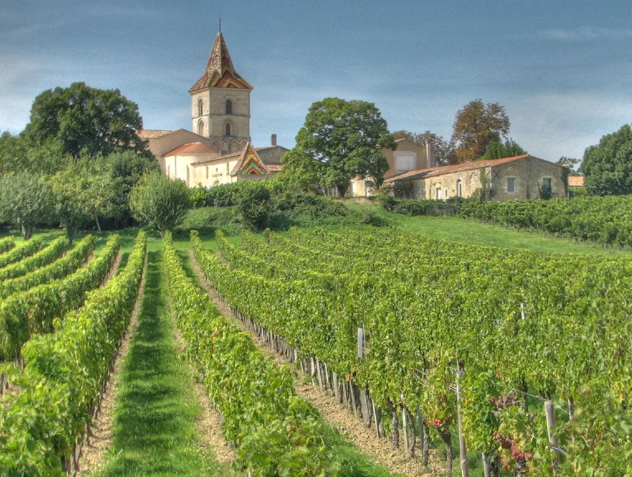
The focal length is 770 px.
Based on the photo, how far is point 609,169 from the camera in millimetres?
66564

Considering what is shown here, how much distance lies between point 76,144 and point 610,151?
4510 cm

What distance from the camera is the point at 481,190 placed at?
187 ft

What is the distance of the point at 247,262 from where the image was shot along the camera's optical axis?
2810 cm

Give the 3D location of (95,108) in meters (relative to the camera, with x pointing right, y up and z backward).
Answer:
(-18.55, 10.91, -65.23)

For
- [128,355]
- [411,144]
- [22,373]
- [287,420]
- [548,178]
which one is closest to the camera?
[287,420]

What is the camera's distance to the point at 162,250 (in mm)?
42856

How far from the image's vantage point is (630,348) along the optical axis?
395 inches

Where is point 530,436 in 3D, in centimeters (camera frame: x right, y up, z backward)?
(194, -179, -698)

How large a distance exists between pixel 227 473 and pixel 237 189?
44.6m

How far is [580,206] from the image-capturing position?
163 ft

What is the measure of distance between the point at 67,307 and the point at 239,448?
44.3 feet

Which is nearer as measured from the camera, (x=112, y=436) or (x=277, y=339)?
(x=112, y=436)

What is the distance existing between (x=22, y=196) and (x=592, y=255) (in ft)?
109

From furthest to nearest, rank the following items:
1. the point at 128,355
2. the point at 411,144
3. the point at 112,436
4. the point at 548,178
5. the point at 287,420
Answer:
the point at 411,144
the point at 548,178
the point at 128,355
the point at 112,436
the point at 287,420

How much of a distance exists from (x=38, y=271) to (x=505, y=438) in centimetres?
2240

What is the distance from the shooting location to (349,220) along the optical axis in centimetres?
5036

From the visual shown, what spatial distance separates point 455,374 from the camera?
29.7ft

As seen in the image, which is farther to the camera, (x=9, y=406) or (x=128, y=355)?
(x=128, y=355)

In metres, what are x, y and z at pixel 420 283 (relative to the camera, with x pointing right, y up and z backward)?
(2.71, -1.16, -20.09)

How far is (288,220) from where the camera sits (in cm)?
5077

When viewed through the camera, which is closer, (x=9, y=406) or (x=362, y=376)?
(x=9, y=406)

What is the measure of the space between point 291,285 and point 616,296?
6812 mm
